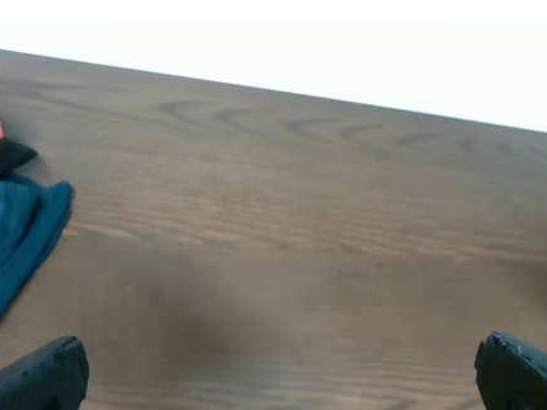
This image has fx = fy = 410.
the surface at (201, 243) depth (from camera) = 482 mm
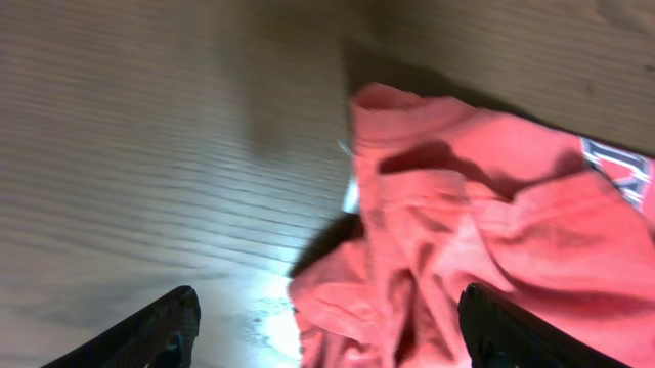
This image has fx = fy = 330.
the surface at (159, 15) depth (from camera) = 164 mm
